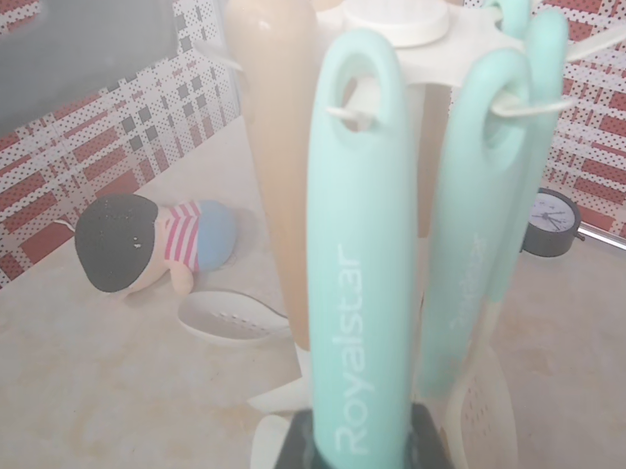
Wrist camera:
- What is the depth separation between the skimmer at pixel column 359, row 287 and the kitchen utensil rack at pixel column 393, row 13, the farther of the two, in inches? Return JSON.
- {"answer_in": 0.9}
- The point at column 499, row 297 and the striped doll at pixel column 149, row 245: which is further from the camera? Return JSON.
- {"answer": "striped doll at pixel column 149, row 245"}
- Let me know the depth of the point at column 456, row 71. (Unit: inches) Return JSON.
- {"answer_in": 3.6}
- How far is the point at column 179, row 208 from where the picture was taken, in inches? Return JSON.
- {"answer_in": 22.0}
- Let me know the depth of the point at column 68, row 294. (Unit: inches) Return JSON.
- {"answer_in": 22.9}
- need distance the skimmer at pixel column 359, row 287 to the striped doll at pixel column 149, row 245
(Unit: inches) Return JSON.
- {"answer_in": 19.5}
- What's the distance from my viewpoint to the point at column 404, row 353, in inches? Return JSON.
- {"answer_in": 3.2}
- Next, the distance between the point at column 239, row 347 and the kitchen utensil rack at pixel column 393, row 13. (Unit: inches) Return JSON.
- {"answer_in": 18.0}
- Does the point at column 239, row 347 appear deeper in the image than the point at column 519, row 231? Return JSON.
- {"answer": true}
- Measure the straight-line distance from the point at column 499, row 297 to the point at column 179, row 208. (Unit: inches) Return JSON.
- {"answer_in": 18.9}
